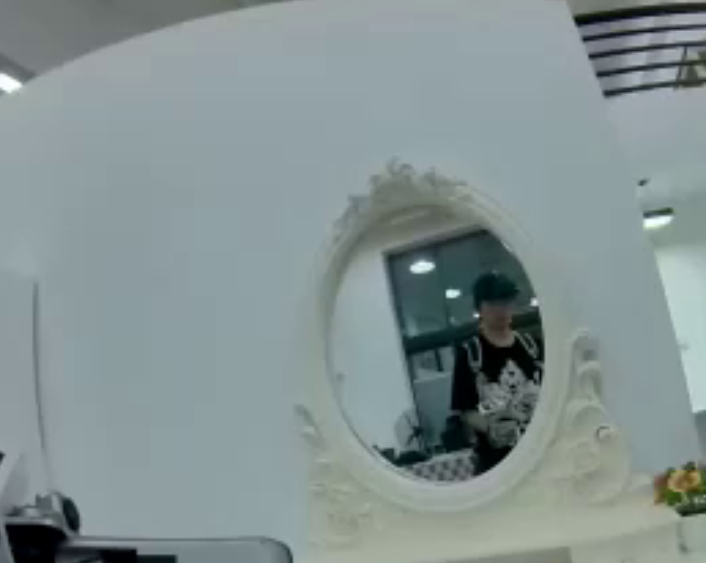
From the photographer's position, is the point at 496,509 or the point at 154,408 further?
the point at 154,408

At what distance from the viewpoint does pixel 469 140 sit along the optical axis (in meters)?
0.81

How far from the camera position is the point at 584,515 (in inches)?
19.80

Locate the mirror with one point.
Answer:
[461,340]

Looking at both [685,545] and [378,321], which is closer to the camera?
[685,545]

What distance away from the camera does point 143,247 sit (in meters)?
1.07

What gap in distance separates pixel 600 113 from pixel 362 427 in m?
0.78

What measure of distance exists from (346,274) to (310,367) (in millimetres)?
198

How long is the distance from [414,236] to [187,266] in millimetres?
523

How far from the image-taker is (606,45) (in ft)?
7.87

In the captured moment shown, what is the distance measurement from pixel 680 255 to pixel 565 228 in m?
3.08

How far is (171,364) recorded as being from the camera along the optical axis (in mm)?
949

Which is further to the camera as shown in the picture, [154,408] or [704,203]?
[704,203]

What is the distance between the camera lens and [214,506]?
827mm

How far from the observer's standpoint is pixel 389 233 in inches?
33.44

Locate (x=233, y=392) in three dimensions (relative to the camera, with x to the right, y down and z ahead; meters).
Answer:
(-0.252, 0.218, 0.867)

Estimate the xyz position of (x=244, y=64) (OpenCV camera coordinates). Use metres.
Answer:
(-0.301, -0.564, 1.117)

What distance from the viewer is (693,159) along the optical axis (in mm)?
2184
